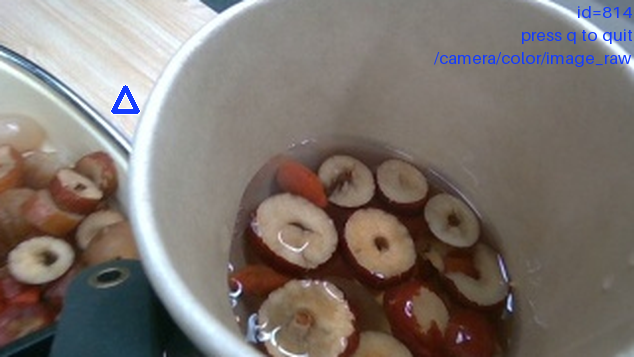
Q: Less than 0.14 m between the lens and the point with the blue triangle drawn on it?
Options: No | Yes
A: No
